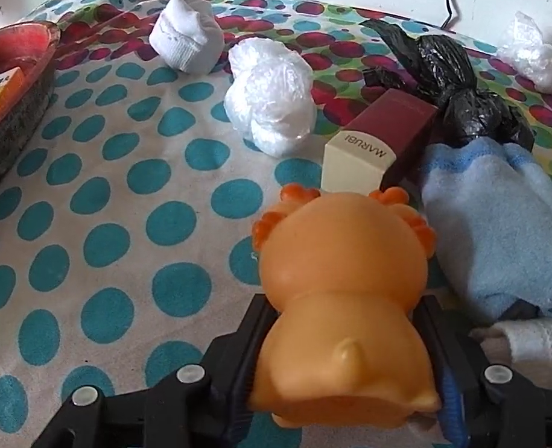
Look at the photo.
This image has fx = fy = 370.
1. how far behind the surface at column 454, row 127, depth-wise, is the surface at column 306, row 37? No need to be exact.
11 centimeters
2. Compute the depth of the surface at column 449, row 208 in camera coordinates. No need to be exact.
13 centimeters
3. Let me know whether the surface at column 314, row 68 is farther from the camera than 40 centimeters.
No
